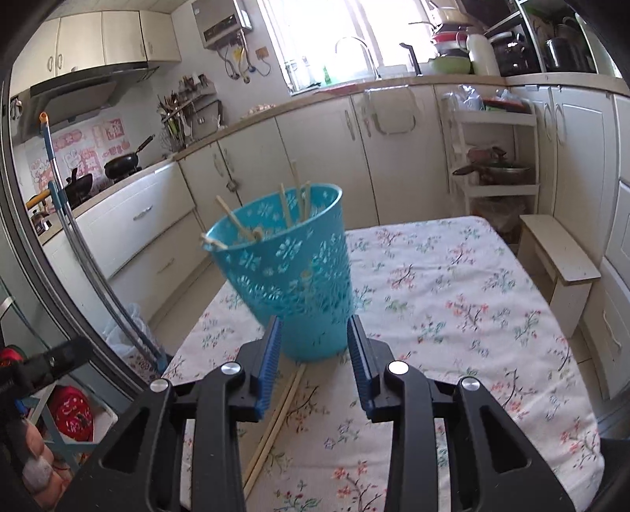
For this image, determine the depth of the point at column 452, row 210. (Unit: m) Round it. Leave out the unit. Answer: 0.91
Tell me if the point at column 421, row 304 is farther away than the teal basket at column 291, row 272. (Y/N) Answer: Y
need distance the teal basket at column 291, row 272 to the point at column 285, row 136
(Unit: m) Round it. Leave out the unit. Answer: 1.06
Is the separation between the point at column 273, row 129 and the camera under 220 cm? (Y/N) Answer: Y
